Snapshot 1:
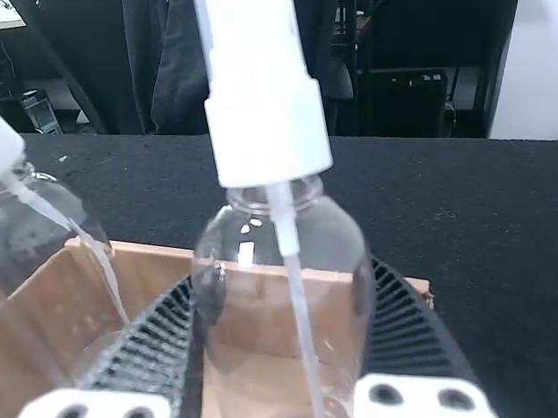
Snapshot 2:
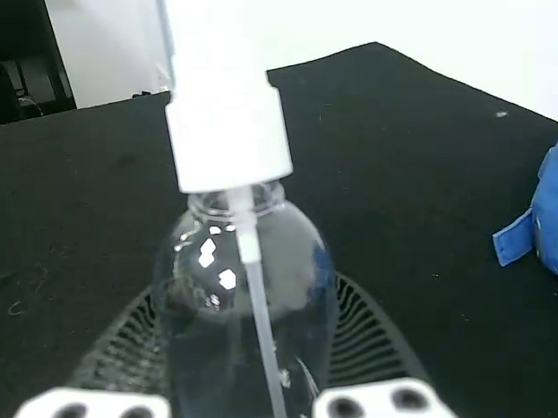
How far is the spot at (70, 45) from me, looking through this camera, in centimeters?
135.7 cm
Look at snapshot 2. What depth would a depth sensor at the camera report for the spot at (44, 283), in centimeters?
19.1 cm
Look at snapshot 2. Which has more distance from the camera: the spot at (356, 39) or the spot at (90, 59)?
the spot at (90, 59)
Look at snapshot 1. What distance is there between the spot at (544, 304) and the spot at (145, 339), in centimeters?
16.7 cm
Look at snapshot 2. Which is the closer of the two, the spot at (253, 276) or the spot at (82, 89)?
the spot at (253, 276)
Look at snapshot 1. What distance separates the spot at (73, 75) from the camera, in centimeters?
59.7 cm
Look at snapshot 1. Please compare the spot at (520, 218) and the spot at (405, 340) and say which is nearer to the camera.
the spot at (405, 340)
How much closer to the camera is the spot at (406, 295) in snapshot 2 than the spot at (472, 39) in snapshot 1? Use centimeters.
111.4 cm
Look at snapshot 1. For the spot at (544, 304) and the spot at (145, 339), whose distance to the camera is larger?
the spot at (544, 304)
